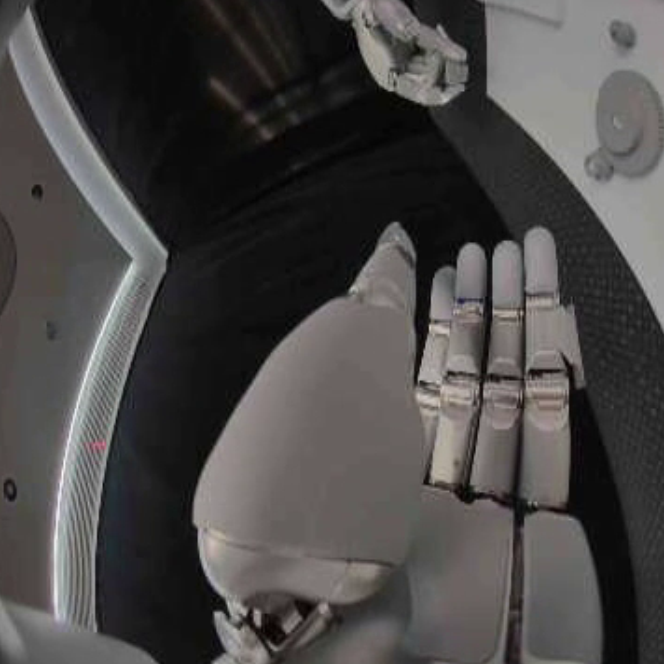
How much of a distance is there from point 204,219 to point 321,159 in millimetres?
842

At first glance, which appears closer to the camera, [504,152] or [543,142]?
[543,142]

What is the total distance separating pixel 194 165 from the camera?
1.305 meters

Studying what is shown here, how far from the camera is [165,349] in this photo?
121.3cm

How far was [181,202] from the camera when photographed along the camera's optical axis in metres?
1.444

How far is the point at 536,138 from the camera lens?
20.2cm

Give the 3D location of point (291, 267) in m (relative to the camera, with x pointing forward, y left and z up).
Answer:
(1.107, 0.178, 0.224)

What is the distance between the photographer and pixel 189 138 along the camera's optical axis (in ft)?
3.889

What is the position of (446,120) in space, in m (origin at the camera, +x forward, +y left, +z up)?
(0.529, -0.279, 0.446)

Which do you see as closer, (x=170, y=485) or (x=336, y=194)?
(x=170, y=485)

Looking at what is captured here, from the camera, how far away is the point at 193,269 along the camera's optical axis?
145.5 centimetres

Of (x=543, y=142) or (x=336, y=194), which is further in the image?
(x=336, y=194)

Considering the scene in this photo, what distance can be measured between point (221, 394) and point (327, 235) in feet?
2.278

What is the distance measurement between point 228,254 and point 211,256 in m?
0.153

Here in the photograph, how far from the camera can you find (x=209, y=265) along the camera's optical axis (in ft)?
4.556

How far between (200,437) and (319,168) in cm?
131.5

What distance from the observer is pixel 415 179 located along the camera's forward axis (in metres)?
1.072

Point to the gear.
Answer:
(631, 114)
